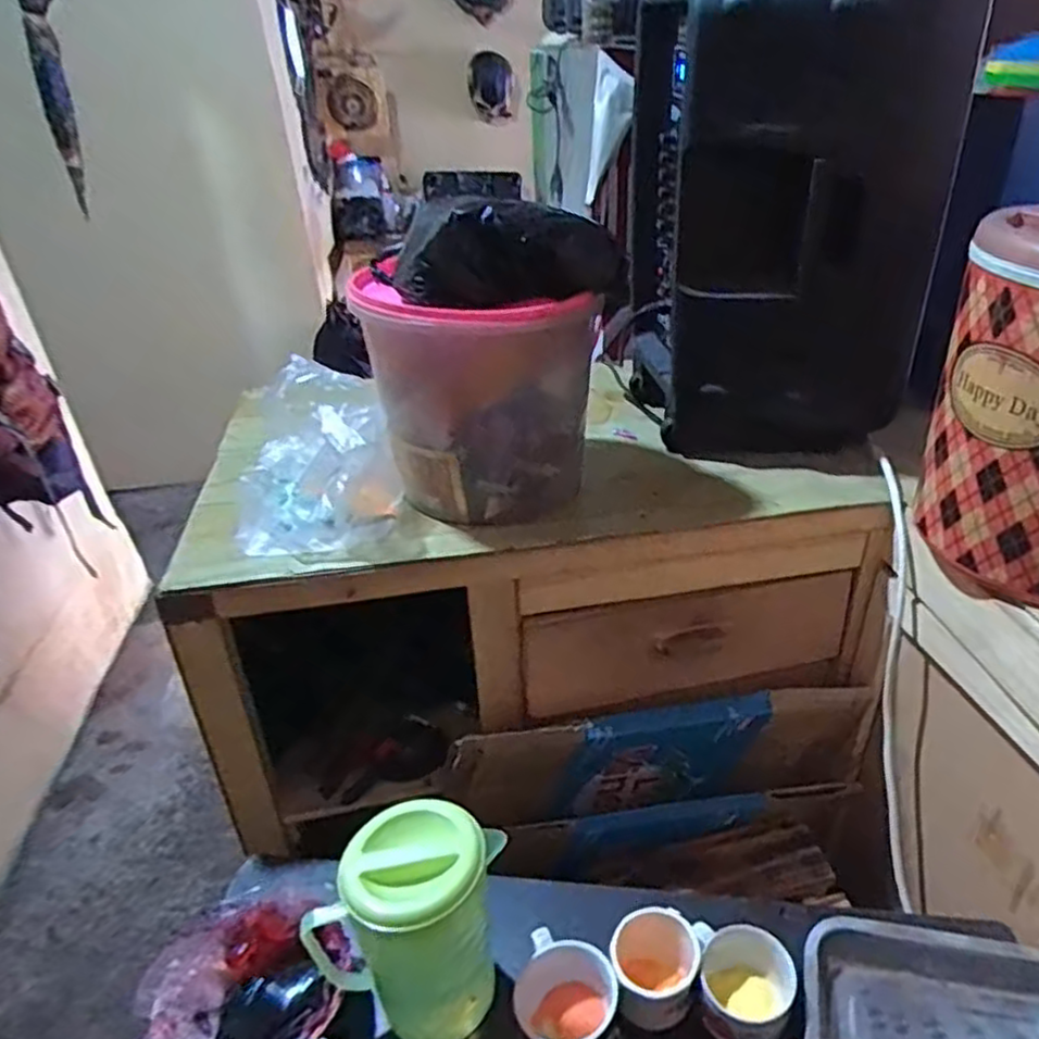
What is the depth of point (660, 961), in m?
0.66
